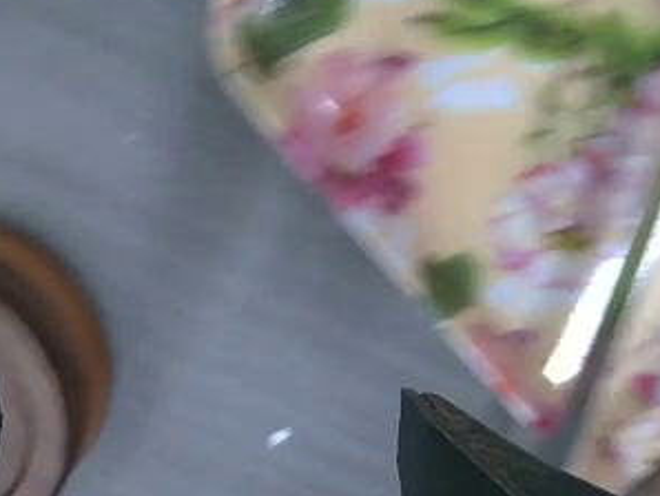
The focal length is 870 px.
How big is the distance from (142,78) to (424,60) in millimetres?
73

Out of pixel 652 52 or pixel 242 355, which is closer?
pixel 652 52

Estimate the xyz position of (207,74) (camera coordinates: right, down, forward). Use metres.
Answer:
(-0.033, -0.046, 0.230)

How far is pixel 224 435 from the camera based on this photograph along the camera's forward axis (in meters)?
0.25

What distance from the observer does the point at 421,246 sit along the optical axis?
234 millimetres

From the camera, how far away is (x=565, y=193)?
0.747 feet

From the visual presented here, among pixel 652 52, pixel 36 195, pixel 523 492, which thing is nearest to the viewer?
pixel 523 492

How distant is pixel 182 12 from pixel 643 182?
0.405 feet

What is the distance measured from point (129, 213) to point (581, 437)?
0.454 ft

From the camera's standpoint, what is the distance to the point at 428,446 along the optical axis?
5.14 inches

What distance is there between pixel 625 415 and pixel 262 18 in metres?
0.14

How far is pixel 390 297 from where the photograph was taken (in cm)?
24.1

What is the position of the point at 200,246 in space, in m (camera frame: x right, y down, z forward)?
(-0.036, 0.000, 0.241)

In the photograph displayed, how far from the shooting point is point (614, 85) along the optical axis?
0.724 feet

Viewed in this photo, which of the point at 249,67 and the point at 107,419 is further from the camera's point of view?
the point at 107,419

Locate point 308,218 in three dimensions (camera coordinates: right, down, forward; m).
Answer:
(-0.006, -0.008, 0.237)

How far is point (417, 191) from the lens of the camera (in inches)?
9.08

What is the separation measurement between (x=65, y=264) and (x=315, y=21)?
97mm

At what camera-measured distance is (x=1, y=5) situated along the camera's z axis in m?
0.23

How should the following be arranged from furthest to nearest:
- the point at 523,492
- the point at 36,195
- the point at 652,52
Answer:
the point at 36,195, the point at 652,52, the point at 523,492

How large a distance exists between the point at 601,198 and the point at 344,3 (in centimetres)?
8.0

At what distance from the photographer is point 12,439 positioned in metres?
0.22

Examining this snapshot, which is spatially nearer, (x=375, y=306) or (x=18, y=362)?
(x=18, y=362)
